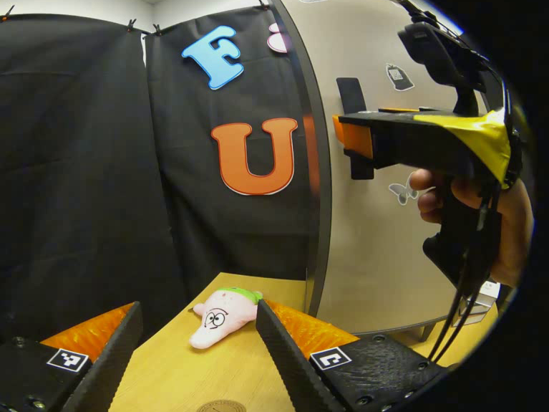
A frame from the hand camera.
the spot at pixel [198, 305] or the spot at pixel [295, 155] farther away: the spot at pixel [295, 155]
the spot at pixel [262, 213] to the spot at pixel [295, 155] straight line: 25.1 cm
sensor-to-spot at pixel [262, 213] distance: 79.2 cm
